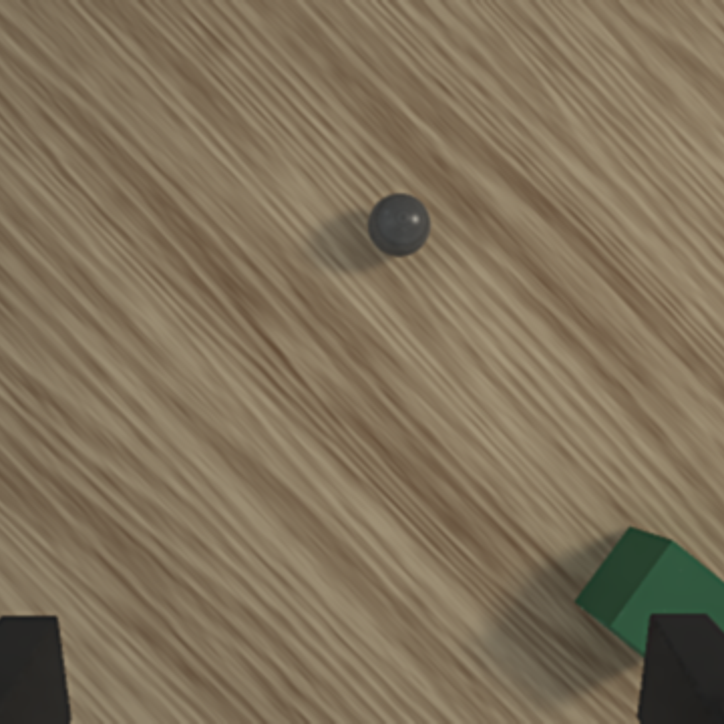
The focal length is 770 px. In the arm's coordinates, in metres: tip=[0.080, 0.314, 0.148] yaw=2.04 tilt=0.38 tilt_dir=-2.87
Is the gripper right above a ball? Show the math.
Ball: pixel (399, 224)
Where the gripper would land: (318, 523)
Gap right in the image ≈ 0.031 m
Gap up in the image ≈ 0.119 m
Image right, in the arm's axes = (cos(yaw), sin(yaw)) = (cos(2.04), sin(2.04)) = (-0.452, 0.892)
Image up, in the arm's axes = (-sin(yaw), cos(yaw)) = (-0.892, -0.452)
Move = gap right * image right + gap up * image up = 0.031 * (-0.452, 0.892) + 0.119 * (-0.892, -0.452) = (-0.120, -0.026) m
Target = tip + move = (0.080, 0.314) + (-0.120, -0.026) = (-0.040, 0.288) m
Distance to move = sqrt((-0.120)^2 + (-0.026)^2) = 0.123 m
Lined up (within 0.02 m)? 0.123 >= 0.02, so no
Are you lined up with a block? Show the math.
Block: pixel (656, 586)
Where the gripper would land: (318, 523)
Gap right in the image ≈ 0.125 m
Gap up in the image ≈ -0.019 m
Image right, in the arm's axes = (cos(yaw), sin(yaw)) = (cos(2.04), sin(2.04)) = (-0.452, 0.892)
Image up, in the arm's axes = (-sin(yaw), cos(yaw)) = (-0.892, -0.452)
Move = gap right * image right + gap up * image up = 0.125 * (-0.452, 0.892) + (-0.019) * (-0.892, -0.452) = (-0.040, 0.120) m
Target = tip + move = (0.080, 0.314) + (-0.040, 0.120) = (0.040, 0.434) m
Distance to move = sqrt((-0.040)^2 + 0.120^2) = 0.126 m
Lined up (within 0.02 m)? 0.126 >= 0.02, so no
